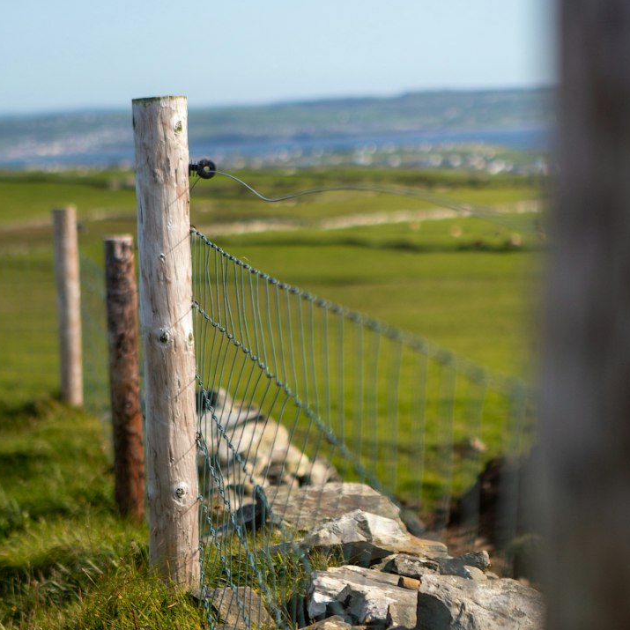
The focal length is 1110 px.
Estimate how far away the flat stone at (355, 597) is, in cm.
371.1
